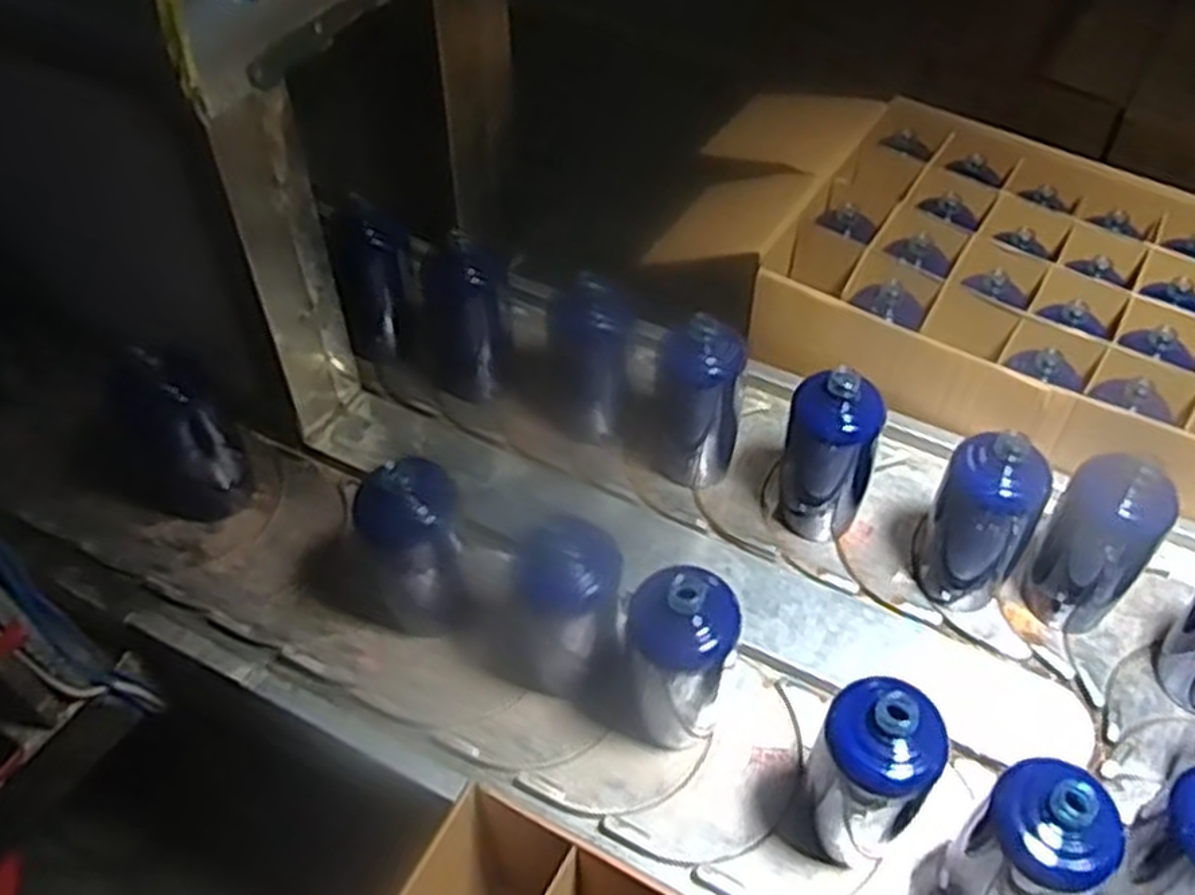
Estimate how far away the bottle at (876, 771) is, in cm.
70.1
